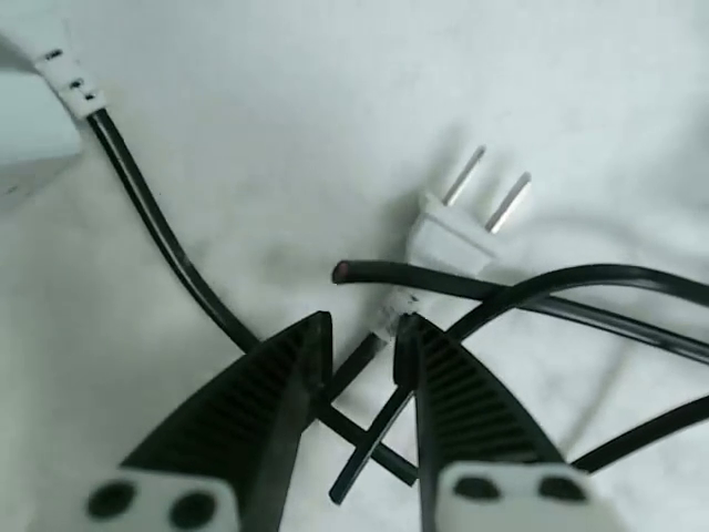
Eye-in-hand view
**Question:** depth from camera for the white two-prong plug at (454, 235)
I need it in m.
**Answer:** 0.126 m from the camera.

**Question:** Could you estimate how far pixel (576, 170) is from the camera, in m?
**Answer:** About 0.126 m.

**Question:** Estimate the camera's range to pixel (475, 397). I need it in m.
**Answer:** Looks like 0.098 m.

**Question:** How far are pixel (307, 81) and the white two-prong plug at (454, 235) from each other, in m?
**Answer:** They're about 0.054 m apart.

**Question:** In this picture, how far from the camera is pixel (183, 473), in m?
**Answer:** I'd say 0.079 m.

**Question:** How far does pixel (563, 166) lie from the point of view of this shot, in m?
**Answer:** I'd say 0.126 m.

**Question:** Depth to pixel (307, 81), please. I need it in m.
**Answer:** The camera is 0.128 m from pixel (307, 81).

